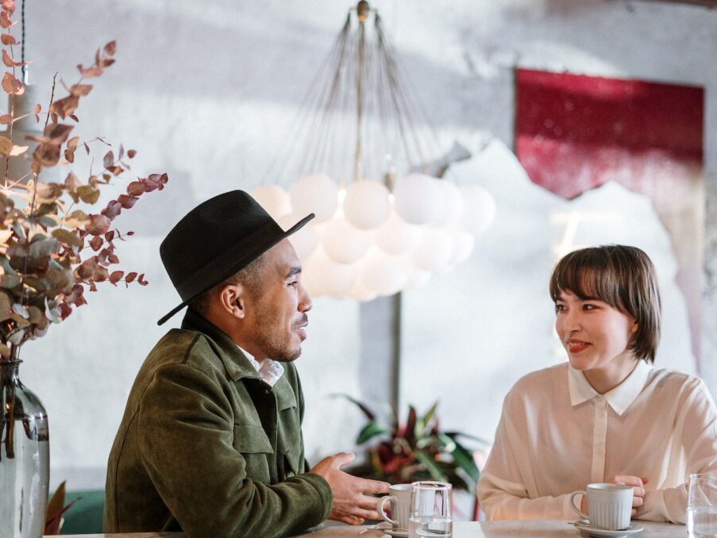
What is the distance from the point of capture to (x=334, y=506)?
1.67 m

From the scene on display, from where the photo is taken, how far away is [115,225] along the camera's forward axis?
386 cm

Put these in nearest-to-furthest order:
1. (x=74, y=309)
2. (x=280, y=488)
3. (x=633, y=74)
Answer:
1. (x=280, y=488)
2. (x=74, y=309)
3. (x=633, y=74)

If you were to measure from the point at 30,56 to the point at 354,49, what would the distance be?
146cm

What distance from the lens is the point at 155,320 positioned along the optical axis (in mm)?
4080

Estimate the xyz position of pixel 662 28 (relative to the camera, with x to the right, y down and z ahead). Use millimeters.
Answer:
(1612, -1275, 4786)

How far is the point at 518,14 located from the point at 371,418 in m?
2.14

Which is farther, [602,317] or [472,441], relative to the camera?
[472,441]

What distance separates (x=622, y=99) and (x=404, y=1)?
1245 millimetres

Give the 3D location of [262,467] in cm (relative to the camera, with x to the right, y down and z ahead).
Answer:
(-19, 39, 178)

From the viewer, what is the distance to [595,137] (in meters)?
4.61

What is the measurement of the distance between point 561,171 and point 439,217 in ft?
4.77

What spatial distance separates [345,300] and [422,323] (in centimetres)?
39

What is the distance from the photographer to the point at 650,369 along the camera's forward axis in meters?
2.26

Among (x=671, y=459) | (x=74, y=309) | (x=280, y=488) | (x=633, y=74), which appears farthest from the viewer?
(x=633, y=74)

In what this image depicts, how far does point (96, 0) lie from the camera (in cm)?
401

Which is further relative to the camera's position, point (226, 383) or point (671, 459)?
point (671, 459)

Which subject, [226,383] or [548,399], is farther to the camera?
[548,399]

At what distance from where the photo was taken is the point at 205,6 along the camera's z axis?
415 cm

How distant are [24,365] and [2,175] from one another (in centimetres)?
251

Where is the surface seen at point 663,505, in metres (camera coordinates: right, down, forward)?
(0.61, 0.47, 1.80)

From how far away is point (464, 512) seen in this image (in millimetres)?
4352

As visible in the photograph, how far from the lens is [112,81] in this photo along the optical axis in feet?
13.3
